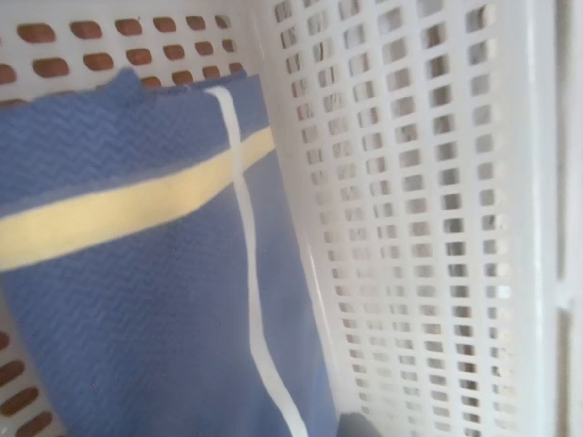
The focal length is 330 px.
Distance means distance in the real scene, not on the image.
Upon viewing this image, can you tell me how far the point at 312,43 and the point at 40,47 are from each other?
3.95 inches

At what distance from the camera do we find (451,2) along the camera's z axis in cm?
12.3

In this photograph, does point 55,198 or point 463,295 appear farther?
point 463,295

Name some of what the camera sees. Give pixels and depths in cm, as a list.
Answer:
- gridded wall (410, 194): 15.3 cm

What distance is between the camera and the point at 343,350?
0.20m

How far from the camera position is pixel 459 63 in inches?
5.08

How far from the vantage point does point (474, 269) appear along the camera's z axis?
15.8cm

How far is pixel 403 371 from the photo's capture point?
19.1 cm

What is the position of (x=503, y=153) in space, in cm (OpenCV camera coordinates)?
(7.8, -2.2, 13.9)

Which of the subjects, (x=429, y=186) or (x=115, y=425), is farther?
(x=429, y=186)

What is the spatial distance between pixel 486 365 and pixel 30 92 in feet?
0.72

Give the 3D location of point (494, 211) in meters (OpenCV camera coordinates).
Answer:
(0.081, -0.002, 0.147)

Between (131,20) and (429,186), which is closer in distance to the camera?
(131,20)

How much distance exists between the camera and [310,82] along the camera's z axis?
149 millimetres

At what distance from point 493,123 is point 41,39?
0.16 meters

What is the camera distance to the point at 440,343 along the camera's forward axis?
177 millimetres

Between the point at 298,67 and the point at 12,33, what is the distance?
105mm

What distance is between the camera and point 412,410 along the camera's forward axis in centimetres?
19.9
